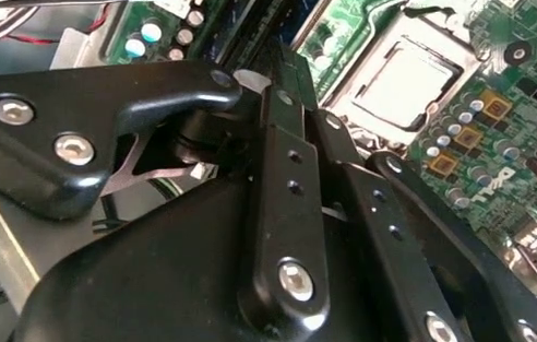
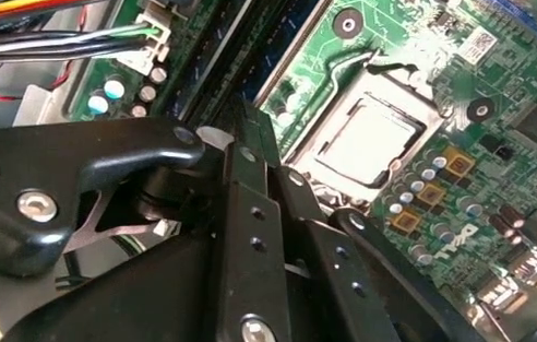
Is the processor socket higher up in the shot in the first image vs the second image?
Yes
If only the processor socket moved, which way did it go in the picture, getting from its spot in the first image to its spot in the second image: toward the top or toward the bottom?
Toward the bottom
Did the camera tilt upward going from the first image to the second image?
Yes
